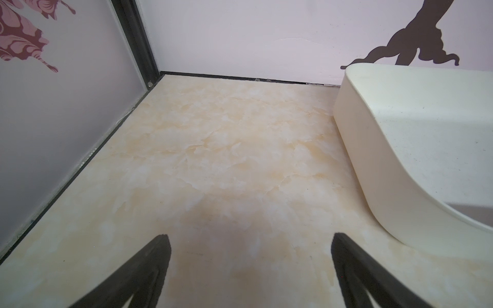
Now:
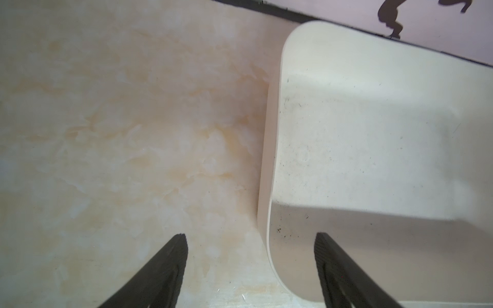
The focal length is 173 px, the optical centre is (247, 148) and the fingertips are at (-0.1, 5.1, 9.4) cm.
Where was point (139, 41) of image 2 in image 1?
[235, 101]
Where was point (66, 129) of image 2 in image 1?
[187, 147]
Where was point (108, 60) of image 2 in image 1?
[216, 111]
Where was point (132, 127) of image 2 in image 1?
[234, 144]
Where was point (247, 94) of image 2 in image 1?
[316, 122]
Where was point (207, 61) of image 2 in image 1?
[281, 107]
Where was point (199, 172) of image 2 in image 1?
[293, 173]
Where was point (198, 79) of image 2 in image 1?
[277, 116]
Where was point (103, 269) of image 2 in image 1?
[213, 265]
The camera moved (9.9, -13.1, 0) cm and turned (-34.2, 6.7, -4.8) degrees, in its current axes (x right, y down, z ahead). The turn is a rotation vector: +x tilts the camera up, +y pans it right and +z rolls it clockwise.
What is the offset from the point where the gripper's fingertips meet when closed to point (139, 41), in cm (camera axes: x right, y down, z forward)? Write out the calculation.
In image 1: (235, 101)
Lens distortion: small
Corrected for the turn = (235, 101) rotated by (34.2, -6.7, 4.8) degrees = (215, -59)
Disparity in y = -59 − 41 = -100 px
Pixels from centre = -59 − 148 = -207 px
Depth = (focal length × move down − pixels from centre × move ahead) ÷ disparity = (173 × (-13.1) − (-207) × 0) ÷ (-100) = (-2266.3 − 0) ÷ (-100) = -2266.3 ÷ (-100) = 22.7 cm
Right of the camera ≈ -14.3 cm
Down from the camera ≈ -13.2 cm
Offset = (right, down, depth) − fingertips = (-14.3, -13.2, 22.7) − (-0.1, 5.1, 9.4) = (-14.2, -18.3, 13.3) cm
Would closing now pinch that exact spot? no
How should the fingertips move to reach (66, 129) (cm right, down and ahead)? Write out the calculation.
In image 1: (187, 147)
Lens distortion: small
Corrected for the turn = (187, 147) rotated by (34.2, -6.7, 4.8) degrees = (151, 17)
Disparity in y = 17 − 129 = -112 px
Pixels from centre = 17 − 148 = -131 px
Depth = (focal length × move down − pixels from centre × move ahead) ÷ disparity = (173 × (-13.1) − (-131) × 0) ÷ (-112) = (-2266.3 − 0) ÷ (-112) = -2266.3 ÷ (-112) = 20.2 cm
Right of the camera ≈ -21.4 cm
Down from the camera ≈ -2.0 cm
Offset = (right, down, depth) − fingertips = (-21.4, -2.0, 20.2) − (-0.1, 5.1, 9.4) = (-21.3, -7.1, 10.8) cm
Would closing now pinch that exact spot? no
